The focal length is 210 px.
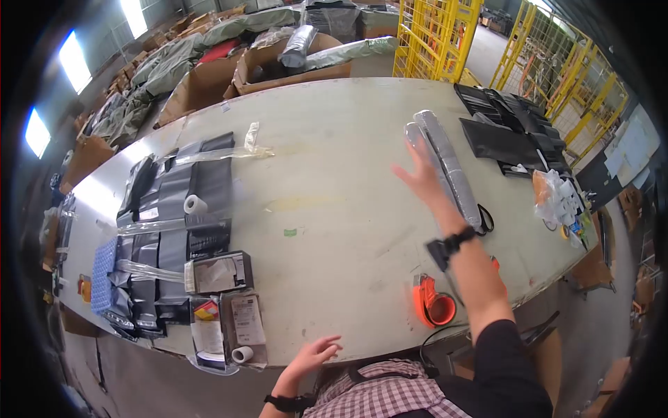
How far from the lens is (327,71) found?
3.283 ft

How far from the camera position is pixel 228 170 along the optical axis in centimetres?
71.9

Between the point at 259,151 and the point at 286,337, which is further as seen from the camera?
the point at 259,151

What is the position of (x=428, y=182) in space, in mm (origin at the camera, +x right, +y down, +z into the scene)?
(168, -69, 390)

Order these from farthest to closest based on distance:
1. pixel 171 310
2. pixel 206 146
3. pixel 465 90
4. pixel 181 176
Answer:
pixel 465 90 → pixel 206 146 → pixel 181 176 → pixel 171 310

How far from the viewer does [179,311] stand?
0.498 meters

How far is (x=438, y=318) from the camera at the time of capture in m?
0.507

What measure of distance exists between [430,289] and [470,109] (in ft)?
3.139

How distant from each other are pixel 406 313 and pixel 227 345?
507 millimetres

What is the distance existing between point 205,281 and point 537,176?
1437 millimetres

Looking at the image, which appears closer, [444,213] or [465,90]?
[444,213]

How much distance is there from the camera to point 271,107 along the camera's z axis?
2.822 feet

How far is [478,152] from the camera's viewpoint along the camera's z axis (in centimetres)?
75.2

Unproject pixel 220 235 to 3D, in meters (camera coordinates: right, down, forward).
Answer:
(-0.384, 0.057, 0.600)

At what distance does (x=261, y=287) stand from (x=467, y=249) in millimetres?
526

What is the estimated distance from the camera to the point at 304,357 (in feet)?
1.255

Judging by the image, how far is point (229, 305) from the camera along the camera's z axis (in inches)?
20.59

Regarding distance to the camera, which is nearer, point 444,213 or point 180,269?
point 444,213

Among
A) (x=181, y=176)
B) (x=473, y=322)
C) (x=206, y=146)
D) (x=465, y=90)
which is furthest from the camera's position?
(x=465, y=90)

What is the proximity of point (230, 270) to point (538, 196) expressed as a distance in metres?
1.266

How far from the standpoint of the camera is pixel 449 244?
35.4cm

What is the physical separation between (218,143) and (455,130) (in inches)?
40.64

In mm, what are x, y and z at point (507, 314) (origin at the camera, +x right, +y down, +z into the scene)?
(273, 160, 248)
